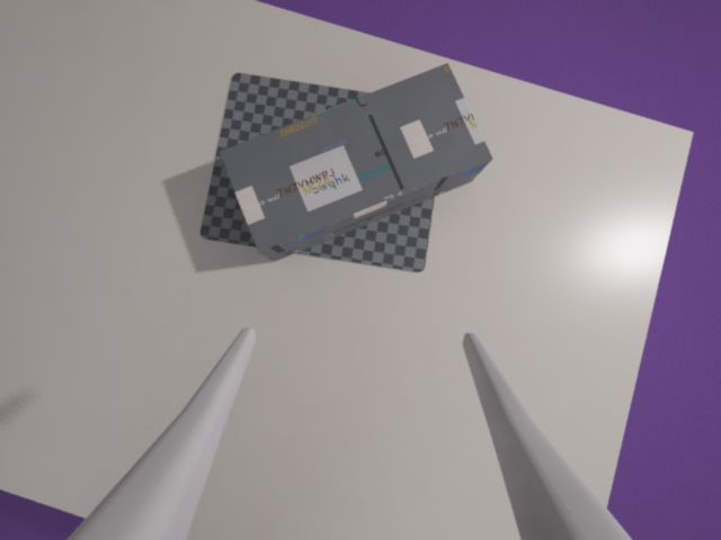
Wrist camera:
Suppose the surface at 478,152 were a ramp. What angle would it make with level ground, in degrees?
about 0 deg

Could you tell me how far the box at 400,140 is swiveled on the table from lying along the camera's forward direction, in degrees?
about 63 deg

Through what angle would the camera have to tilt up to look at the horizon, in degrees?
about 84 deg

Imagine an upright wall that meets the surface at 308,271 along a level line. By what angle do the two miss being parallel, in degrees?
about 90 deg

